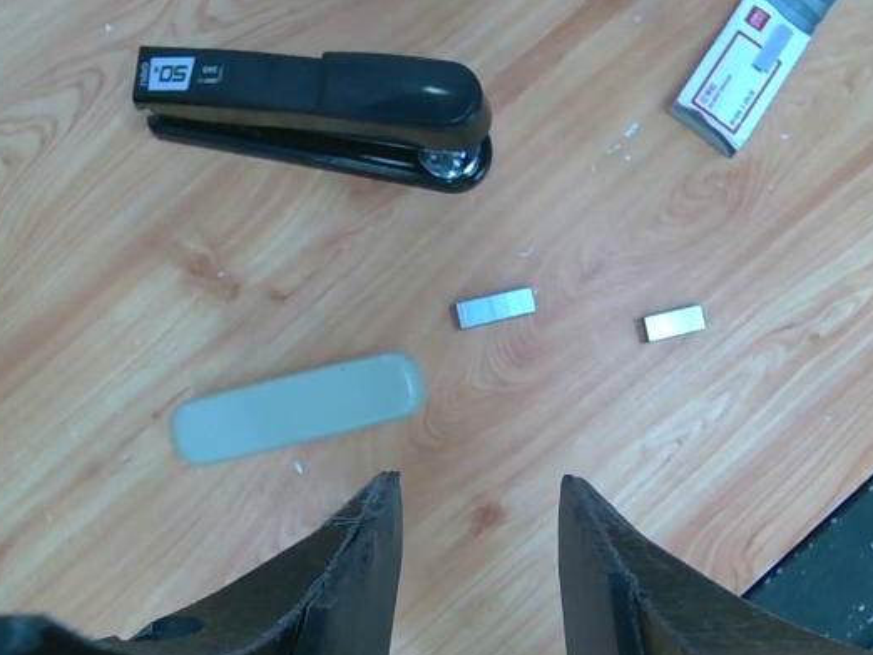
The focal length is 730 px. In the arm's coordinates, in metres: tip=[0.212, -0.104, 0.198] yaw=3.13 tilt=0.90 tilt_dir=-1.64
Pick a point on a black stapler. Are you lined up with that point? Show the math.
Black stapler: pixel (370, 114)
Spot straight below the gripper: (446, 444)
Offset right in the picture ~ -0.033 m
Offset up in the picture ~ 0.129 m
Picture right, in the arm's axes = (cos(yaw), sin(yaw)) = (cos(3.13), sin(3.13)) = (-1.000, 0.012)
Picture up, in the arm's axes = (-sin(yaw), cos(yaw)) = (-0.012, -1.000)
Move = offset right * picture right + offset up * picture up = -0.033 * (-1.000, 0.012) + 0.129 * (-0.012, -1.000) = (0.031, -0.129) m
Target = tip + move = (0.212, -0.104) + (0.031, -0.129) = (0.243, -0.233) m
Length of the move = sqrt(0.031**2 + (-0.129)**2) = 0.133 m
Lined up (within 0.02 m)? 0.133 >= 0.02, so no
